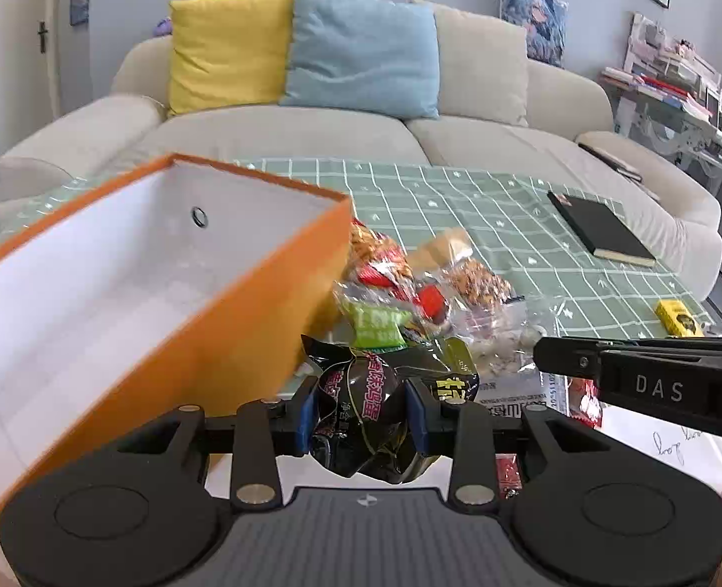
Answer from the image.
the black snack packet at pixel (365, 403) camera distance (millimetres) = 128
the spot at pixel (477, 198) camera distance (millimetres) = 576
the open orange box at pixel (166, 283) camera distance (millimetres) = 341
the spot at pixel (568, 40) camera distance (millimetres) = 1126
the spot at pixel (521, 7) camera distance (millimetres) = 999
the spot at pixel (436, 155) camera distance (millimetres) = 747
